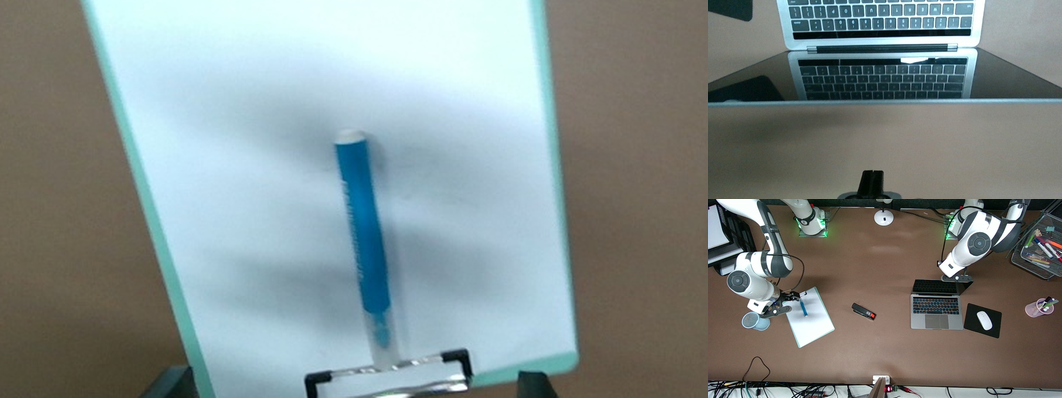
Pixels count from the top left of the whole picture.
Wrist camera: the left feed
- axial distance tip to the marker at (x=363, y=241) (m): 0.125
